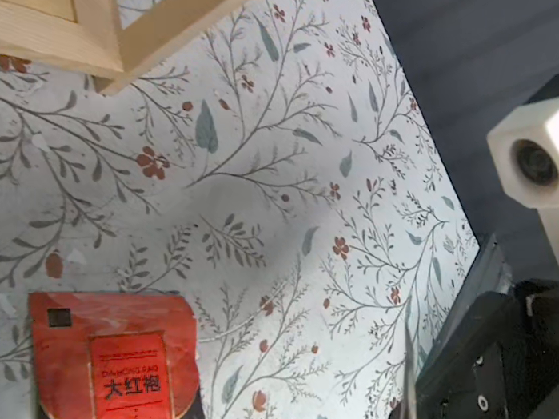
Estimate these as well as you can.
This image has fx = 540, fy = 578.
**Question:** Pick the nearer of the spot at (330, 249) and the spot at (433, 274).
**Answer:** spot at (330, 249)

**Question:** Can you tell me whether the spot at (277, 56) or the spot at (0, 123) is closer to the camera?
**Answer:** spot at (0, 123)

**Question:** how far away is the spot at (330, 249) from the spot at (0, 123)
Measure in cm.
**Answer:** 22.6

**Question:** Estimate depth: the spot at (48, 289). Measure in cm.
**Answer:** 27.1

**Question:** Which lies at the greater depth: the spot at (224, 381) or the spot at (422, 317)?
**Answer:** spot at (422, 317)

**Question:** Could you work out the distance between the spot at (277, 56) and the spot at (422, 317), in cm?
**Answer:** 25.3

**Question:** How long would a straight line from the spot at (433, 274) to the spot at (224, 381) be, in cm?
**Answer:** 28.4

